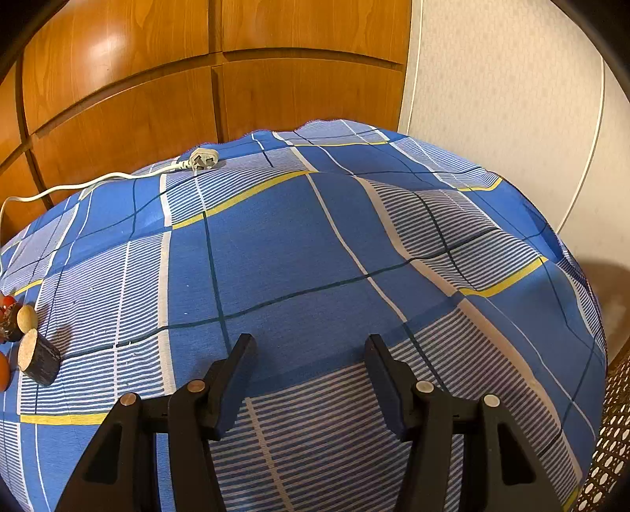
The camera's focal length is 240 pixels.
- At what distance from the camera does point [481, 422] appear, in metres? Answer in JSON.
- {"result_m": 0.051}
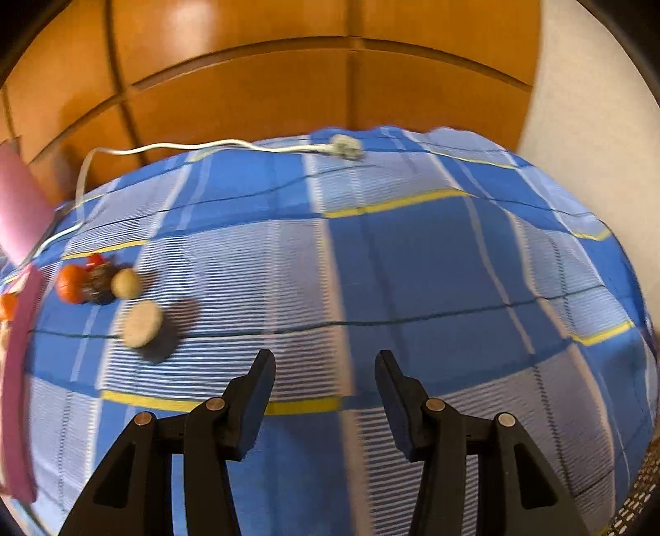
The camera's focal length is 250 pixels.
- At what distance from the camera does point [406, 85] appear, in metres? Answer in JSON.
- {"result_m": 0.300}
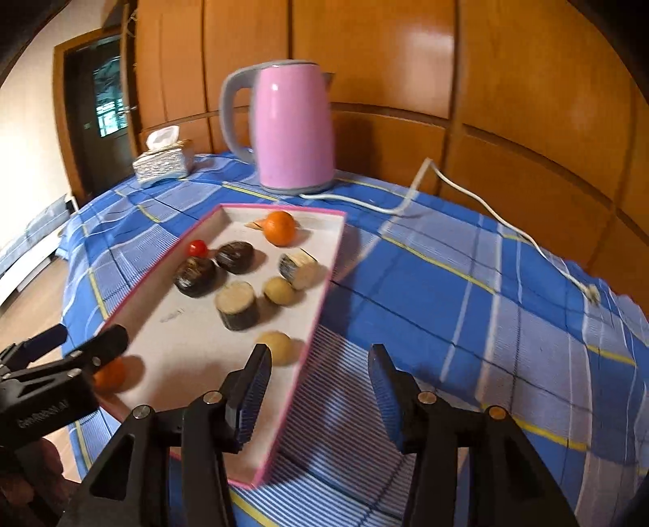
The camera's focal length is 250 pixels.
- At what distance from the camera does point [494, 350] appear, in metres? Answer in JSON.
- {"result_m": 0.195}
